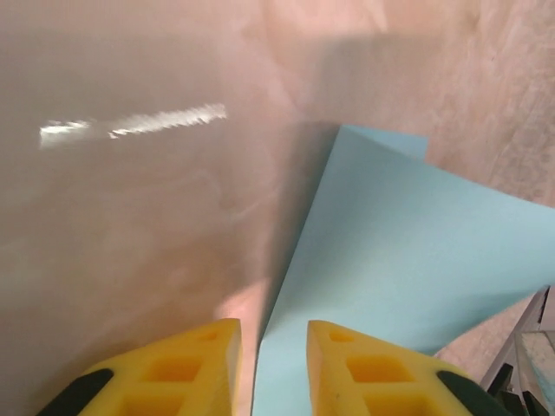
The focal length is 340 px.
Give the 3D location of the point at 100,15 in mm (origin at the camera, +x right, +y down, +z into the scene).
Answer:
(-32, -36, 62)

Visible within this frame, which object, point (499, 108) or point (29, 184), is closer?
point (29, 184)

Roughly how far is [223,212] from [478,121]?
0.587ft

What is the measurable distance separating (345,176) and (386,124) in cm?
4.4

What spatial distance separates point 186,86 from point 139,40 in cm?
1.3

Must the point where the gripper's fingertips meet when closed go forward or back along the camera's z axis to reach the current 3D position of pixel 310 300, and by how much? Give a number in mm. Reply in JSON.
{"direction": "forward", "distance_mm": 28}

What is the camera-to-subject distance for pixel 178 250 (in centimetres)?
8.5

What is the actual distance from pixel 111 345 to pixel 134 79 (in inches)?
2.34

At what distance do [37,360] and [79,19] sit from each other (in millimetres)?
67

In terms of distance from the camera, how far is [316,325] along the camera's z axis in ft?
0.276

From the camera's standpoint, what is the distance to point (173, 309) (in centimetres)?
8.8

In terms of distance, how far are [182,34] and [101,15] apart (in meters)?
0.016

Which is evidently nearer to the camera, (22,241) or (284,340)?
(22,241)

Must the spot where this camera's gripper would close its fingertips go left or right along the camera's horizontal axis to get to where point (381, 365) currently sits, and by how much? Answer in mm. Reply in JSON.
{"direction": "right", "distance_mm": 22}

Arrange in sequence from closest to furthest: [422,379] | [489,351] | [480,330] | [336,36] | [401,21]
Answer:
[422,379]
[336,36]
[401,21]
[480,330]
[489,351]

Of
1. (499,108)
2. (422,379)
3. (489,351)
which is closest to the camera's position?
(422,379)

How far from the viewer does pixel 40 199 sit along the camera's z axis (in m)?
0.062

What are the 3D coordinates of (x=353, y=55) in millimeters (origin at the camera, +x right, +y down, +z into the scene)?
(27, -51, 112)

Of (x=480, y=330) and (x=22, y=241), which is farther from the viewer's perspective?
(x=480, y=330)

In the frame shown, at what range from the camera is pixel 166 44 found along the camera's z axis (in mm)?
71

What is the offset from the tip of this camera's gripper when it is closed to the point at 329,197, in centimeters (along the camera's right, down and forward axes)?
(1.7, -3.9, 1.4)

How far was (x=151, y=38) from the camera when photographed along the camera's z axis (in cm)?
6.9

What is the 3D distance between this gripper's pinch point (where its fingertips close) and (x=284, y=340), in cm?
2.9

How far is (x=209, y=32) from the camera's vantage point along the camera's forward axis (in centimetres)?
7.7

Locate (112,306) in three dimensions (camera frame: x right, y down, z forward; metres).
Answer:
(-0.036, 0.022, 0.076)

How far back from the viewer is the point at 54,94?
60mm

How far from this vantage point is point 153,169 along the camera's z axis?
0.248 ft
